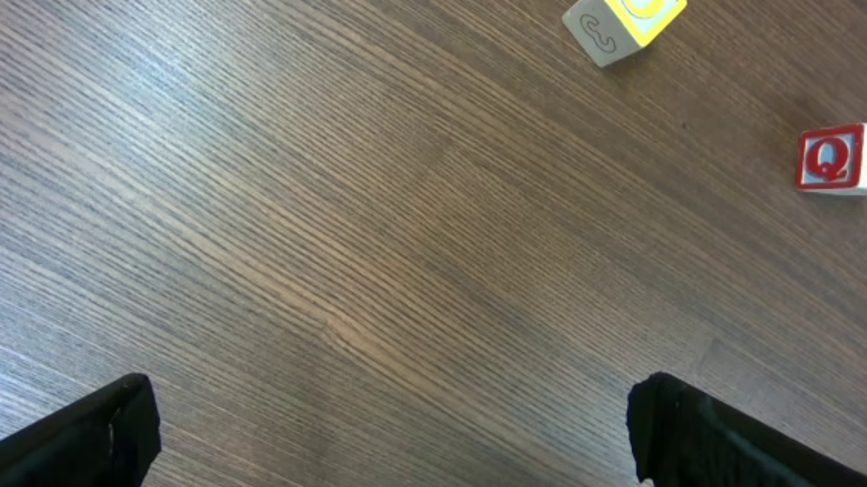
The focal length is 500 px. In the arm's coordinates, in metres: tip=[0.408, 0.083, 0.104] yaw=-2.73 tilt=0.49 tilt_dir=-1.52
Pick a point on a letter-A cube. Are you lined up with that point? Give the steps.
Letter-A cube: at (635, 0)
Where the gripper would land: (350, 303)
Error right in the image: about 0.110 m
Error up in the image: about 0.123 m
Image right, in the arm's axes = (cos(yaw), sin(yaw)) = (cos(-2.73), sin(-2.73)) = (-0.916, -0.400)
Image up, in the arm's axes = (-sin(yaw), cos(yaw)) = (0.400, -0.916)
Move = error right * image right + error up * image up = 0.110 * (-0.916, -0.400) + 0.123 * (0.400, -0.916) = (-0.052, -0.157) m
Target = tip + move = (0.408, 0.083) + (-0.052, -0.157) = (0.356, -0.074) m
Length of the move = sqrt((-0.052)^2 + (-0.157)^2) = 0.165 m
Lined up (within 0.02 m)? 0.165 >= 0.02, so no
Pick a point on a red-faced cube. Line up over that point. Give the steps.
Red-faced cube: at (847, 152)
Where the gripper would land: (350, 303)
Error right in the image: about 0.226 m
Error up in the image: about 0.067 m
Image right, in the arm's axes = (cos(yaw), sin(yaw)) = (cos(-2.73), sin(-2.73)) = (-0.916, -0.400)
Image up, in the arm's axes = (-sin(yaw), cos(yaw)) = (0.400, -0.916)
Move = error right * image right + error up * image up = 0.226 * (-0.916, -0.400) + 0.067 * (0.400, -0.916) = (-0.180, -0.152) m
Target = tip + move = (0.408, 0.083) + (-0.180, -0.152) = (0.228, -0.069) m
Length of the move = sqrt((-0.180)^2 + (-0.152)^2) = 0.236 m
Lined up already (within 0.02 m)? 0.236 >= 0.02, so no
